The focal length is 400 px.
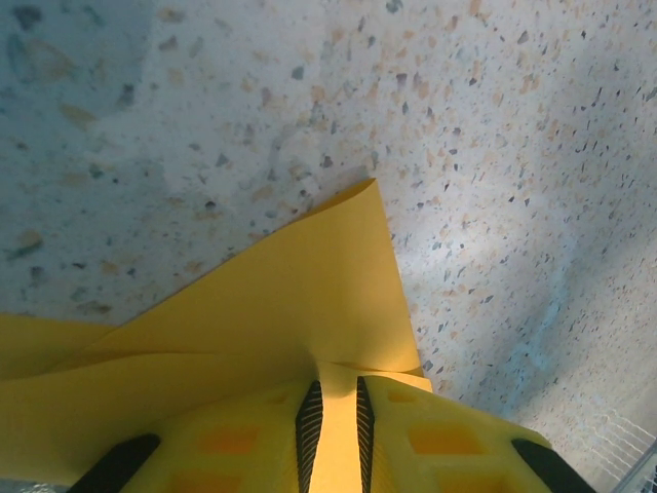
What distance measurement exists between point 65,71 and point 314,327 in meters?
0.059

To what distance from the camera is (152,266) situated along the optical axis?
61 millimetres

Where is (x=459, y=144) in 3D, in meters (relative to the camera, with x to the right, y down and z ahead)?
(0.029, -0.023, 0.089)

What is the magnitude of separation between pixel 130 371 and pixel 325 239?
0.131 ft

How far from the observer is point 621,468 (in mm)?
425

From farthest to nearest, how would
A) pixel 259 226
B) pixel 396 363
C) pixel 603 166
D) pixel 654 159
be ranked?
1. pixel 654 159
2. pixel 603 166
3. pixel 396 363
4. pixel 259 226

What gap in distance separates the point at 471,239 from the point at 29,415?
0.099 metres

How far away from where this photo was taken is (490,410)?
158mm

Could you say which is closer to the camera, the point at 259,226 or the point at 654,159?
the point at 259,226

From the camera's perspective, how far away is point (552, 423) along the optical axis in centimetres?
21.6

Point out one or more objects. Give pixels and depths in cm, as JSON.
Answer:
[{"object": "paper plane", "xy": [298, 298], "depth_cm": 7.8}]

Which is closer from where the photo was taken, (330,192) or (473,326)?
(330,192)

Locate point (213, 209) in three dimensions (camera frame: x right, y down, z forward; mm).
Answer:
(-18, -6, 63)

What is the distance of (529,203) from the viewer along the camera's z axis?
0.381 feet

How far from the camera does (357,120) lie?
0.072m

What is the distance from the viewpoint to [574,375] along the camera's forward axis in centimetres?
20.5

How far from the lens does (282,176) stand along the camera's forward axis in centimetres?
6.7
